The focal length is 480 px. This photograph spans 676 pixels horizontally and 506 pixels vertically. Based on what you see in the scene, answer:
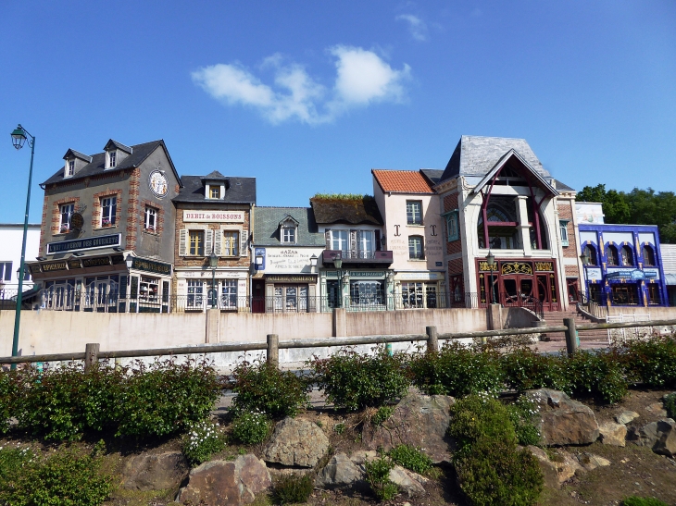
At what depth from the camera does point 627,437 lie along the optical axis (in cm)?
934

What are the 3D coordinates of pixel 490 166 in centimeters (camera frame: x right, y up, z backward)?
(1028, 587, -3222)

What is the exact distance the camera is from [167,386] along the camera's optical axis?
8.45 metres

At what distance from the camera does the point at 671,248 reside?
4178 centimetres

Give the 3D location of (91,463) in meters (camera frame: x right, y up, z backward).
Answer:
(-3.80, -3.25, -7.35)

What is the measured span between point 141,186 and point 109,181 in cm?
194

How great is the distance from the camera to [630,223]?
2069 inches

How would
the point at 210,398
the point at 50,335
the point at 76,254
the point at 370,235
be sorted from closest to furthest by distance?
the point at 210,398 < the point at 50,335 < the point at 76,254 < the point at 370,235

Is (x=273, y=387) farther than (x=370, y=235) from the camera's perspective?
No

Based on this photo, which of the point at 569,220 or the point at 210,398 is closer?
the point at 210,398

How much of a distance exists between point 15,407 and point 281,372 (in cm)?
476

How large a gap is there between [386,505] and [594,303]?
2569cm

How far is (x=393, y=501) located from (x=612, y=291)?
116 ft

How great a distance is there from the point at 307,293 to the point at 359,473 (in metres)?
21.9

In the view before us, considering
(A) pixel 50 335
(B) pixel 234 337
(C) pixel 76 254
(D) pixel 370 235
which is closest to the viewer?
(A) pixel 50 335

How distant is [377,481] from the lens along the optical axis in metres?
7.40

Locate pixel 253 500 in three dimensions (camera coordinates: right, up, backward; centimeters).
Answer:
(-134, -392, -754)

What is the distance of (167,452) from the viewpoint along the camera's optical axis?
8.23 meters

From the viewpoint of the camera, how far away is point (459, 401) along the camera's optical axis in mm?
8719

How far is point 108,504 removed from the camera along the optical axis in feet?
24.0

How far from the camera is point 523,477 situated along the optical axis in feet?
23.4

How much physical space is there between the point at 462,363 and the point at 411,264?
21972 mm

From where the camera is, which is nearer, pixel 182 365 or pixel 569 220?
pixel 182 365
